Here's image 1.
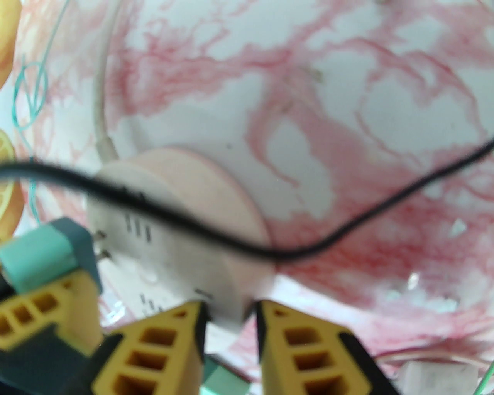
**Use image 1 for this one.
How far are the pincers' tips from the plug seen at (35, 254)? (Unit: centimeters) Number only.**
8.4

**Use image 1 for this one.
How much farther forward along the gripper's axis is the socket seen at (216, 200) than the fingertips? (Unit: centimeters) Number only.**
1.8

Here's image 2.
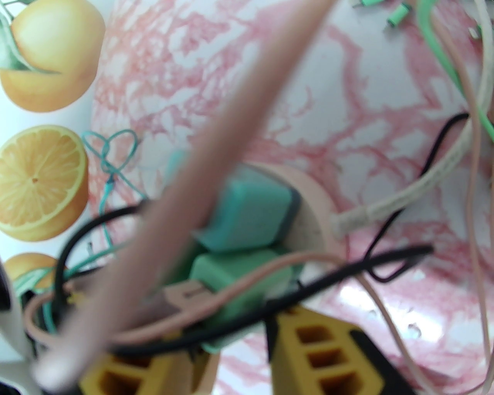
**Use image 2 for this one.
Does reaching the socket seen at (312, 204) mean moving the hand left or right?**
right

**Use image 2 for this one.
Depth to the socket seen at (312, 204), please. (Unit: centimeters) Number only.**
11.5

